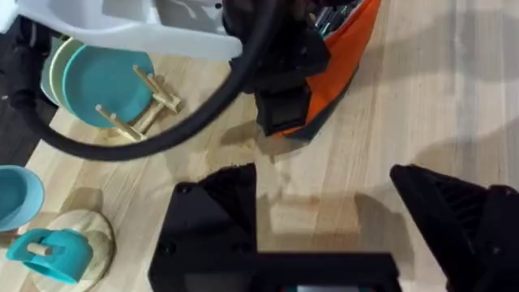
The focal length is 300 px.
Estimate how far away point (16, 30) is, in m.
0.139
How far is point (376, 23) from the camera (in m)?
0.426
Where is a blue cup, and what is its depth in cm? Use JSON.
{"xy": [15, 199], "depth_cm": 27.8}
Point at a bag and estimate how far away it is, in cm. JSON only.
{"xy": [345, 57], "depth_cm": 33.7}
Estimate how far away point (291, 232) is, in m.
0.331
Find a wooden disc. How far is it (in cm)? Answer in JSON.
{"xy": [100, 242], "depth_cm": 34.7}
